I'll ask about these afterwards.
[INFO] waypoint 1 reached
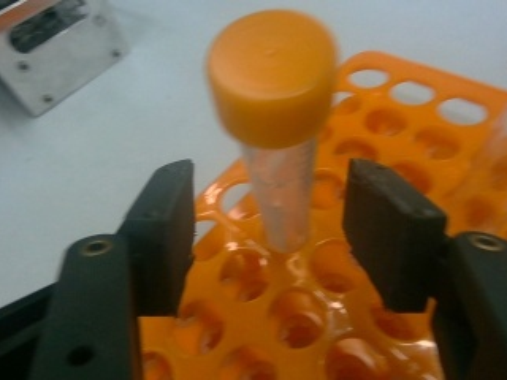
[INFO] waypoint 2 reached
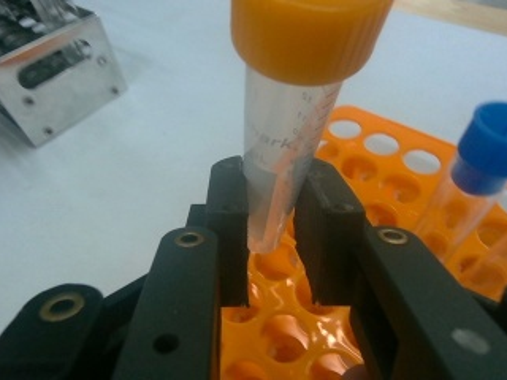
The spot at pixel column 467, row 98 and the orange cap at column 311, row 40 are 28 cm apart.
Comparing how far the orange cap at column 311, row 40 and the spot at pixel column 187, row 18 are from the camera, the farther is the spot at pixel column 187, row 18.
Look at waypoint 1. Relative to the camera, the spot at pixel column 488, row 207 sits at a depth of 12 cm.
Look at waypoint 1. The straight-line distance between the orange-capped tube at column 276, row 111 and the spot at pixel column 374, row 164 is 5 cm.
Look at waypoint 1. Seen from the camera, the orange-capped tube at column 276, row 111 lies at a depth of 5 cm.
